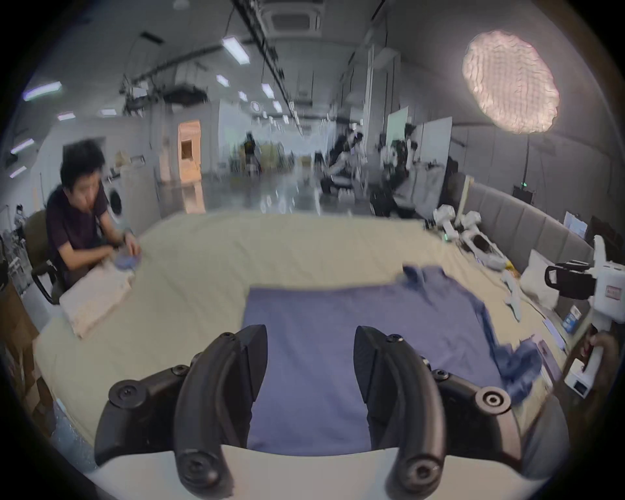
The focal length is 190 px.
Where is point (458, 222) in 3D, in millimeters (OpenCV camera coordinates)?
(1079, -211, 1087)

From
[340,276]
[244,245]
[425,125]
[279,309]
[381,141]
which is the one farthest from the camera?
[381,141]

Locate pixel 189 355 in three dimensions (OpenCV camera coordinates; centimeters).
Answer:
(-22.7, 19.3, 25.3)

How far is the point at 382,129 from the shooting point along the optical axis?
15.403ft

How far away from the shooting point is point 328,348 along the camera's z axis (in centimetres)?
31.0

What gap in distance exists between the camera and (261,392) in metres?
0.225

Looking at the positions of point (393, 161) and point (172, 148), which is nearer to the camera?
point (393, 161)

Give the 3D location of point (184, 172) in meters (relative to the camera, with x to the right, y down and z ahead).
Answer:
(-4.842, -2.943, 5.474)

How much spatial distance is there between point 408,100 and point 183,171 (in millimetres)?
8551

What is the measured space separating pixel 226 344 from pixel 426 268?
621 mm

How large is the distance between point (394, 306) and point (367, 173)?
13.221ft

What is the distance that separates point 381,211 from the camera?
2605 millimetres

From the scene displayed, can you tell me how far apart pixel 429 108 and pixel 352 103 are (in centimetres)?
288.6

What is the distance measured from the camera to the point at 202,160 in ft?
17.916

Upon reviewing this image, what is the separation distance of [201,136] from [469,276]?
7746 millimetres

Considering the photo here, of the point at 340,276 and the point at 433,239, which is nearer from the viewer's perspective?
the point at 340,276

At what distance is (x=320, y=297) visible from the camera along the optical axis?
43.3 cm

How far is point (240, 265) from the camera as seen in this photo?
1.697 ft

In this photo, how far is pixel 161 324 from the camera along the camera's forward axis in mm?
293

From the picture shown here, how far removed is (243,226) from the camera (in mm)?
776

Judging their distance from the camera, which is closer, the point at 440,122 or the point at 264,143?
the point at 440,122

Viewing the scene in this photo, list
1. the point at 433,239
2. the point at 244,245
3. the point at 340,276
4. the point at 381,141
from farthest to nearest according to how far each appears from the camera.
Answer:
the point at 381,141
the point at 433,239
the point at 244,245
the point at 340,276

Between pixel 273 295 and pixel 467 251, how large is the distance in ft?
3.142
